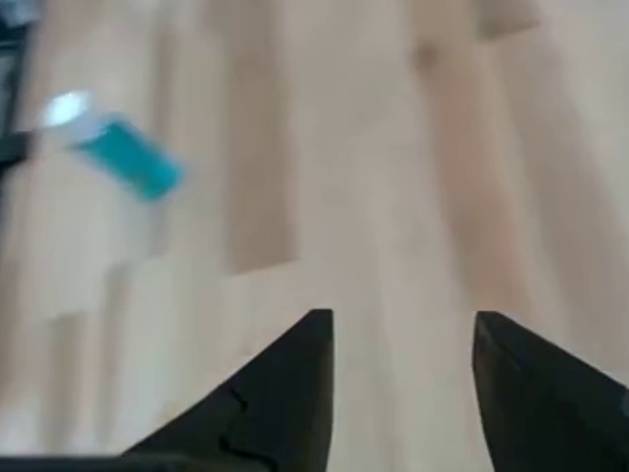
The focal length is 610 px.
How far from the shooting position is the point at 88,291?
0.404 metres

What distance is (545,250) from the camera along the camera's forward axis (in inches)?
11.95

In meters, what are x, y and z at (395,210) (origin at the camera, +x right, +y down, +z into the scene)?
(0.047, -0.014, 0.344)

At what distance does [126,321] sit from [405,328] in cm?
17.7

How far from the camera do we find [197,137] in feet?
1.390

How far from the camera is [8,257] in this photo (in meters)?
0.444

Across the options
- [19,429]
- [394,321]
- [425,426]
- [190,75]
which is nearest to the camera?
[425,426]

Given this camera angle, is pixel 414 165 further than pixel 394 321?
Yes

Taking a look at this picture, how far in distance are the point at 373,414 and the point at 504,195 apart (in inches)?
5.30

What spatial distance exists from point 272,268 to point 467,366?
126 mm

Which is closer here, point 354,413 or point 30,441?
point 354,413

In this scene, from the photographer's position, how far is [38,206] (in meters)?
0.454

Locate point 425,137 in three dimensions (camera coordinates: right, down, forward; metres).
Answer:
(0.066, -0.058, 0.357)

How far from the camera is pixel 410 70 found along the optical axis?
1.247 feet

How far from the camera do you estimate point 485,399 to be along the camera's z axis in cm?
9.5

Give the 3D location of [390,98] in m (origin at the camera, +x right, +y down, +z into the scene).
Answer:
(0.048, -0.086, 0.377)

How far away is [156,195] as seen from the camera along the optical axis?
413mm

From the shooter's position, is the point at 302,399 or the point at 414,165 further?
the point at 414,165

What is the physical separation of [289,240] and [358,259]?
0.046 m

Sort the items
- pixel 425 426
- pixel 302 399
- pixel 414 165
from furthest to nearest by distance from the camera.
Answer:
pixel 414 165
pixel 425 426
pixel 302 399

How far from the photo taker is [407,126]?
1.196 feet

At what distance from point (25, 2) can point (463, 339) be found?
1.626ft

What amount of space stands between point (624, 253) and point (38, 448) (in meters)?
0.345
